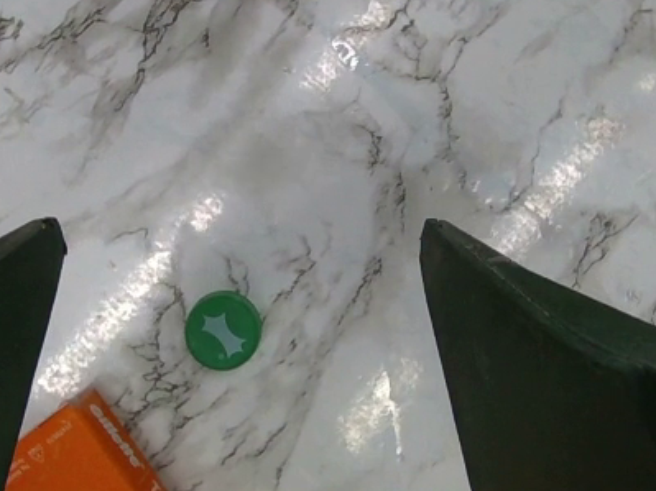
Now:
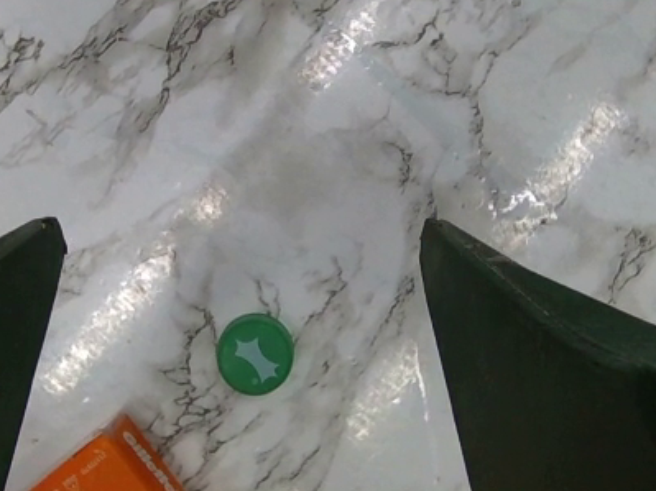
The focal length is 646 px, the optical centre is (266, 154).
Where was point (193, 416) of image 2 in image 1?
[160, 391]
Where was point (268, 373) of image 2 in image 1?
[235, 348]
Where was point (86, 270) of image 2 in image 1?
hidden
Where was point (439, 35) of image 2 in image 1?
[410, 21]
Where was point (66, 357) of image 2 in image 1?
hidden
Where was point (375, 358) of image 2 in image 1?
[342, 337]
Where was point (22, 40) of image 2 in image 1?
[2, 20]
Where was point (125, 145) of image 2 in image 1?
[100, 123]
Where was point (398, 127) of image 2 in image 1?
[369, 110]
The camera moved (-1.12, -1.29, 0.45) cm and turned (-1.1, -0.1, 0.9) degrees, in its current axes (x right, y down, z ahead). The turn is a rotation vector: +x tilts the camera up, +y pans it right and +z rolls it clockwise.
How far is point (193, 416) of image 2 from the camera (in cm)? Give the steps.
Match in image 1: (160, 391)
Lens distortion: small
Corrected for the turn = (160, 391) rotated by (1.1, 0.1, -0.9) degrees = (165, 379)
Parallax in y = 379 - 416 = -37 px
Pixels from centre = 379 - 154 = 225 px
Depth = (focal length × move down - pixels from centre × move ahead) / parallax = (646 × (-1.29) - 225 × 0.45) / (-37) = (-833.34 - 101.25) / (-37) = -934.59 / (-37) = 25.3 cm
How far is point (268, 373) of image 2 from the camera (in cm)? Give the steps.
Match in image 1: (235, 348)
Lens distortion: small
Corrected for the turn = (235, 348) rotated by (1.1, 0.1, -0.9) degrees = (239, 335)
Parallax in y = 335 - 373 = -38 px
Pixels from centre = 335 - 154 = 181 px
Depth = (focal length × move down - pixels from centre × move ahead) / parallax = (646 × (-1.29) - 181 × 0.45) / (-38) = (-833.34 - 81.45) / (-38) = -914.79 / (-38) = 24.1 cm
